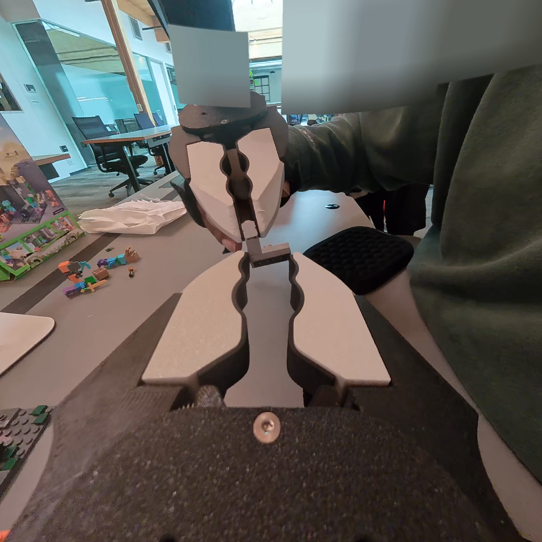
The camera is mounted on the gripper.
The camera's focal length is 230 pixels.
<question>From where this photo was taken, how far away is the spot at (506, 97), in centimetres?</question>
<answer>18.2</answer>
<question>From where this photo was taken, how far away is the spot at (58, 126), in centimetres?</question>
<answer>462.3</answer>
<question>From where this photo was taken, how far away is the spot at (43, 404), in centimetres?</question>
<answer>22.0</answer>
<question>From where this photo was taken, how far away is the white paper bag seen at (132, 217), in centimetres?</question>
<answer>53.0</answer>
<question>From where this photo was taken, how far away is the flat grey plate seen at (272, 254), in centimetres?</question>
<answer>12.9</answer>
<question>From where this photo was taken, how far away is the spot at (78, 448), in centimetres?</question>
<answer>4.8</answer>
